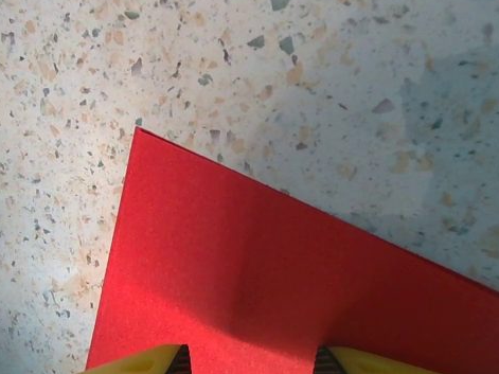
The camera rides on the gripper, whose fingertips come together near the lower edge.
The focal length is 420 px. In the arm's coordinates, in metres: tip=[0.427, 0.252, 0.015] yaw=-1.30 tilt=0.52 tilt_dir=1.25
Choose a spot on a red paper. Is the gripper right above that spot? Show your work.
Red paper: at (225, 267)
Going straight down, the gripper lands at: (266, 352)
Gap right in the image: about -0.010 m
Gap up in the image: about 0.020 m
Image right, in the arm's axes = (cos(yaw), sin(yaw)) = (cos(-1.30), sin(-1.30)) = (0.267, -0.964)
Image up, in the arm's axes = (-sin(yaw), cos(yaw)) = (0.964, 0.267)
Move = gap right * image right + gap up * image up = -0.010 * (0.267, -0.964) + 0.020 * (0.964, 0.267) = (0.017, 0.015) m
Target = tip + move = (0.427, 0.252) + (0.017, 0.015) = (0.444, 0.267) m
Distance to move = sqrt(0.017^2 + 0.015^2) = 0.023 m
Lined up (within 0.02 m)? 0.023 >= 0.02, so no
